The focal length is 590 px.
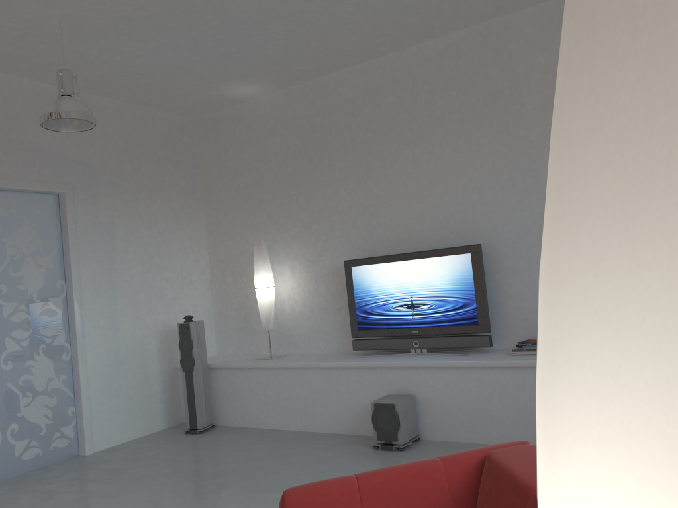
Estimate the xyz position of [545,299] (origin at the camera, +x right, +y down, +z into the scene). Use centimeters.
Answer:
(13, 3, 36)

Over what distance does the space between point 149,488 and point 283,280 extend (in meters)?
2.65

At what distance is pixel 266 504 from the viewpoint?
376 cm

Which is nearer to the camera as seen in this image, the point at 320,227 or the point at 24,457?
the point at 24,457

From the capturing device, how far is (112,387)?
5.76m

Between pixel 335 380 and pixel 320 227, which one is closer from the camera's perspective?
pixel 335 380

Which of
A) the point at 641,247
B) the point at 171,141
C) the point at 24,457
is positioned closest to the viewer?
the point at 641,247

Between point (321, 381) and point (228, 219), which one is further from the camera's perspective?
point (228, 219)

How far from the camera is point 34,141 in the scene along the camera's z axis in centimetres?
537

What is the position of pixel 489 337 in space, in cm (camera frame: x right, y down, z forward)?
(126, 70, 492)

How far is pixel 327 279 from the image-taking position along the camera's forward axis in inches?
239

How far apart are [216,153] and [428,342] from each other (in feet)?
11.3

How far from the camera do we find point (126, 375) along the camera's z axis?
232 inches

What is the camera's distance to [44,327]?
5.35 metres

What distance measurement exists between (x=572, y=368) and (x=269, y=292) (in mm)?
5821

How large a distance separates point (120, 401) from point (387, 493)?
4.52 metres

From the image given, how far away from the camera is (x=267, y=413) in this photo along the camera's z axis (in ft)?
18.9

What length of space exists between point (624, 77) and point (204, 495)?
4.28 meters

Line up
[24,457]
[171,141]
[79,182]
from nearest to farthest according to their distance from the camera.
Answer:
[24,457], [79,182], [171,141]

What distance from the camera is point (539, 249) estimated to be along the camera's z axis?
16.1 ft

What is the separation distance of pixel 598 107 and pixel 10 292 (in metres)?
5.70

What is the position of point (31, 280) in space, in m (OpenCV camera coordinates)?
(-2.77, 0.24, 5.30)

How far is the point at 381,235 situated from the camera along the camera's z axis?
18.8 ft
